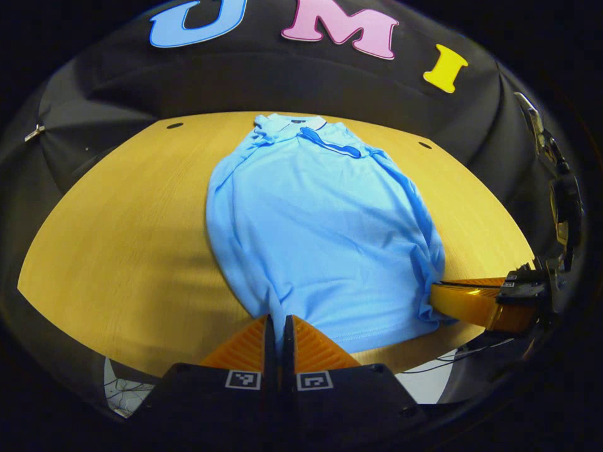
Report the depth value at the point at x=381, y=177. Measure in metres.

0.314 m

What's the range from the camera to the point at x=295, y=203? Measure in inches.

9.4 in

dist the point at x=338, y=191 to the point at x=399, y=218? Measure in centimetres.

9.2 cm

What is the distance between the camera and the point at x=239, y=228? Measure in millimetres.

198 mm

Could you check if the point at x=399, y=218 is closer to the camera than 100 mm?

No

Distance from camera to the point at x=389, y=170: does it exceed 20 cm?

Yes

